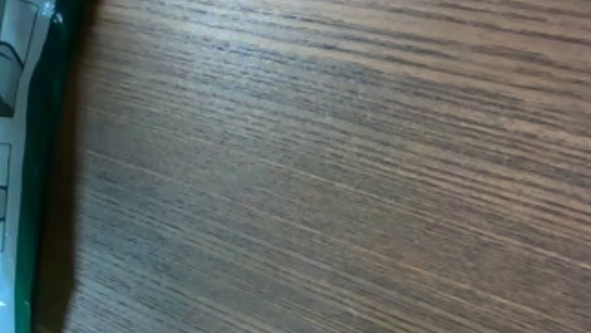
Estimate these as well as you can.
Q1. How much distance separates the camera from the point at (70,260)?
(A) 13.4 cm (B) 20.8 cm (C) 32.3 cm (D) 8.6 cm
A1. B

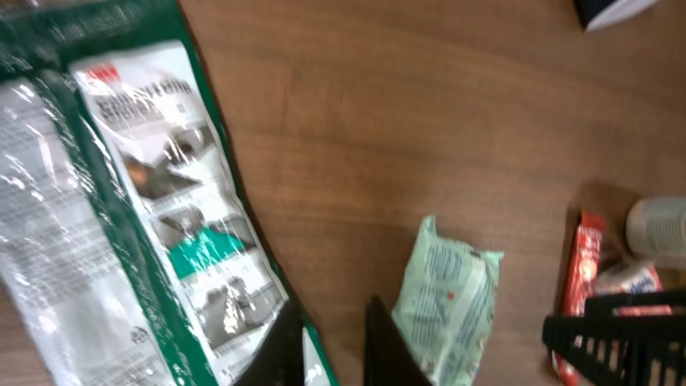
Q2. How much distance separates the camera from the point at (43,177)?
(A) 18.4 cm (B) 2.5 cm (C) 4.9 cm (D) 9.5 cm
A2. A

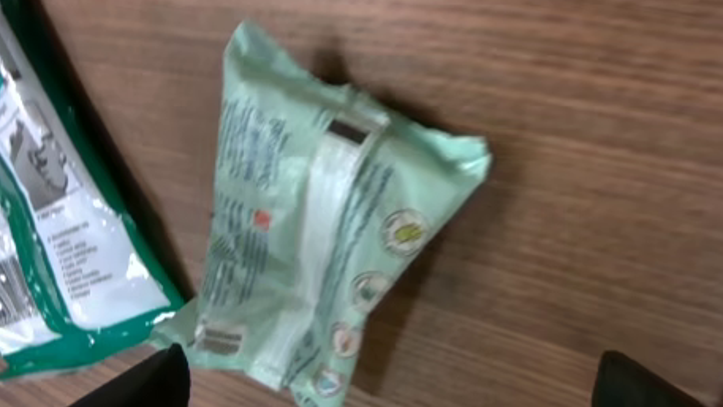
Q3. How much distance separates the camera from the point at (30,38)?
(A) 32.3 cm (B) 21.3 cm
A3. B

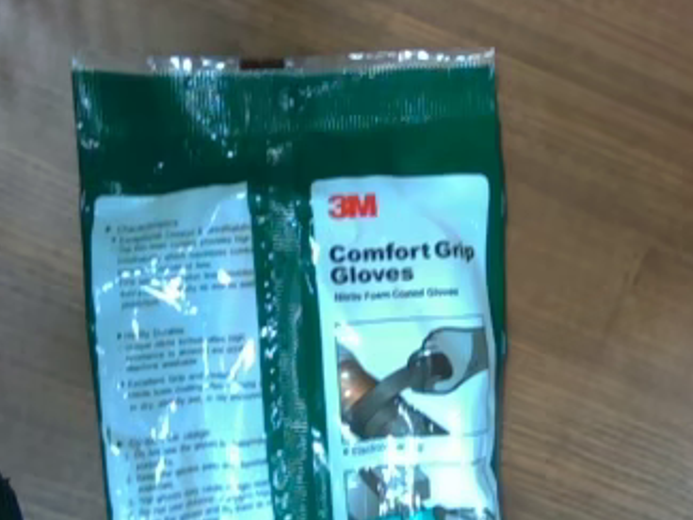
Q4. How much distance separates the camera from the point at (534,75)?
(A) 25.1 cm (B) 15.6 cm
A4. A

